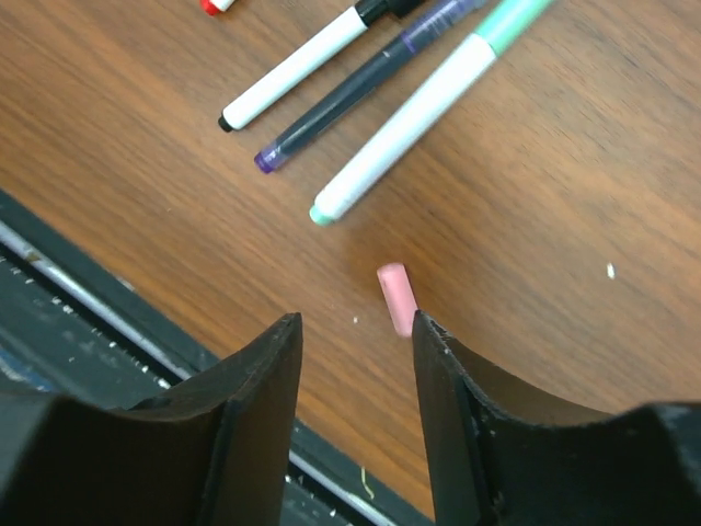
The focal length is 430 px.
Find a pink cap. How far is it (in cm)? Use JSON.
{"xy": [392, 276], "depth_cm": 18.7}
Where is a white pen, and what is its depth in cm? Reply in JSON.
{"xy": [512, 16], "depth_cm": 14.4}
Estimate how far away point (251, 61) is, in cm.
17.5
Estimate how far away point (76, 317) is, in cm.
24.1
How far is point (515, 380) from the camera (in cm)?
8.8
